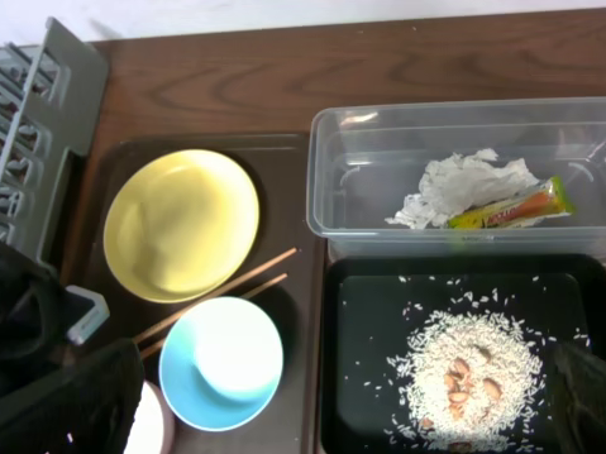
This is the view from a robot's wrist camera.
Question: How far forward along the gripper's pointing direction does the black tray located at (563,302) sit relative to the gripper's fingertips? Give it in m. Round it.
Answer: Roughly 0.27 m.

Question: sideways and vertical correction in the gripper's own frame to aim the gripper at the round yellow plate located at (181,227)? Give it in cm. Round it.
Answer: You'd move 19 cm left and 13 cm down.

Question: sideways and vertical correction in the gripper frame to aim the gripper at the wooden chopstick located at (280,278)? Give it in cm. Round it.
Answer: Go 7 cm left and 17 cm down.

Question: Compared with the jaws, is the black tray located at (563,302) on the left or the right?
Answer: That's right.

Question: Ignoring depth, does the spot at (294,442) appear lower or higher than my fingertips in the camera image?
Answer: The spot at (294,442) is lower in the camera image.

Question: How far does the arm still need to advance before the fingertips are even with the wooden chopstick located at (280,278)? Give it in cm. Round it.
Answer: About 31 cm along the axis.

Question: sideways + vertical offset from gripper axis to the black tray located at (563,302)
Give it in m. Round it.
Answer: You'd move 0.22 m right and 0.17 m down.

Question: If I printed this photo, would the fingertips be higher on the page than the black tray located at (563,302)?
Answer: No.

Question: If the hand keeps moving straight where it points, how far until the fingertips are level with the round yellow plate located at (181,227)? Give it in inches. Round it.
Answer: 15 in along the approach axis.

